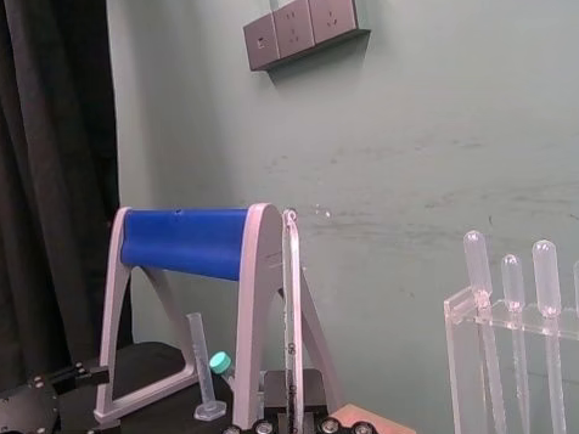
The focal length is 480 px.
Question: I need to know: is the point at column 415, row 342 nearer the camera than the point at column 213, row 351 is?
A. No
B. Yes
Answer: B.

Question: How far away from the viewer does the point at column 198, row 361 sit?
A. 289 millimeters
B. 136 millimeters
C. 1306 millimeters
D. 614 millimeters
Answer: D.

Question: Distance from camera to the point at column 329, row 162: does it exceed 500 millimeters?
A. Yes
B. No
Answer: A.

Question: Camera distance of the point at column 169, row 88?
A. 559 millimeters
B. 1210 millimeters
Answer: B.

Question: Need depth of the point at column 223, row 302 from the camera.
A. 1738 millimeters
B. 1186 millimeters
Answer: B.

